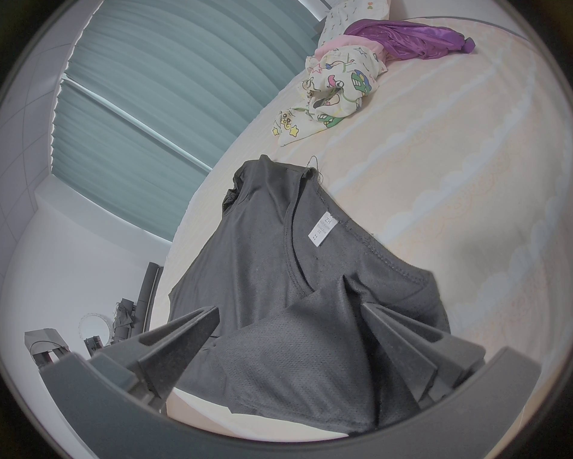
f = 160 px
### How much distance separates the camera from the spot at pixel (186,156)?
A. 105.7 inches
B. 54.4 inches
B. 54.4 inches

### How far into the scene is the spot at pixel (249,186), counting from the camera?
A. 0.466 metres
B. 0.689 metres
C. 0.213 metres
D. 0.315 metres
D. 0.315 metres

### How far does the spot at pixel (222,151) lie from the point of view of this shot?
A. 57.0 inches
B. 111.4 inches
A. 57.0 inches

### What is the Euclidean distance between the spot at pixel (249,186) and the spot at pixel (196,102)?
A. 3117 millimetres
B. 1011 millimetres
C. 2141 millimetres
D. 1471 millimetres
D. 1471 millimetres

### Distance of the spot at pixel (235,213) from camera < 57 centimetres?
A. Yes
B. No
A. Yes

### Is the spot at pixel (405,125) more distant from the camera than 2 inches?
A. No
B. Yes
B. Yes

